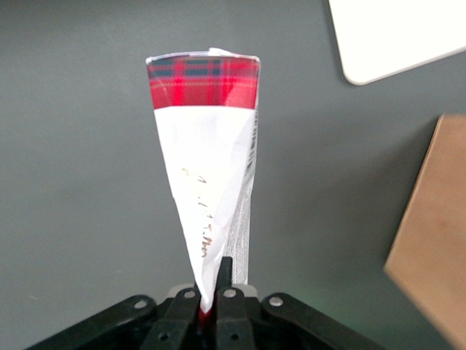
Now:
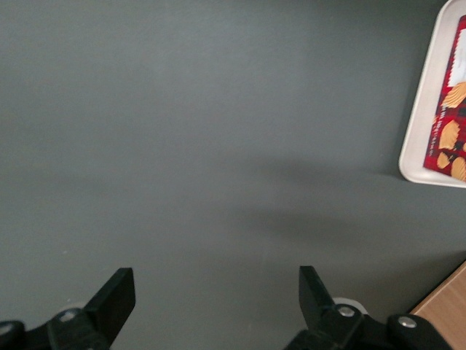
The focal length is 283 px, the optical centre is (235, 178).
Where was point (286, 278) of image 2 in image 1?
[302, 209]
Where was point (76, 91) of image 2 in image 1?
[71, 135]
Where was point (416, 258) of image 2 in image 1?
[396, 144]
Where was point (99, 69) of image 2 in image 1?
[80, 110]
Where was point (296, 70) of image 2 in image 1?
[231, 39]
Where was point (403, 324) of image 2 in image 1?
on the gripper
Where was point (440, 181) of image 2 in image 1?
[383, 74]
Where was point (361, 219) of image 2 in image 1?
[337, 133]
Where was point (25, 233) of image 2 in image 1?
[81, 269]
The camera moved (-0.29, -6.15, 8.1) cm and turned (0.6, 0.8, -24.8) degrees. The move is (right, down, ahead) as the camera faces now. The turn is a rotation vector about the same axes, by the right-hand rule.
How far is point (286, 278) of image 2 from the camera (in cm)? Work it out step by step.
In image 1: (302, 209)
Lens distortion: small
With the camera's turn undone = (302, 209) rotated by (-0.6, -0.8, 24.8) degrees = (278, 236)
Shift in y = 236 - 278 = -42 px
Pixels from centre = 236 - 178 = 58 px
Depth = (focal length * move down - pixels from centre * move ahead) / shift = (283 * (-6.15) - 58 * 8.1) / (-42) = (-1740.45 - 469.8) / (-42) = -2210.25 / (-42) = 52.6 cm
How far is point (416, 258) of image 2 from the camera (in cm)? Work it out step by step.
In image 1: (396, 144)
Lens distortion: small
With the camera's turn undone = (396, 144) rotated by (-0.6, -0.8, 24.8) degrees = (390, 216)
Shift in y = 216 - 258 = -42 px
Pixels from centre = 216 - 178 = 38 px
Depth = (focal length * move down - pixels from centre * move ahead) / shift = (283 * (-6.15) - 38 * 8.1) / (-42) = (-1740.45 - 307.8) / (-42) = -2048.25 / (-42) = 48.8 cm
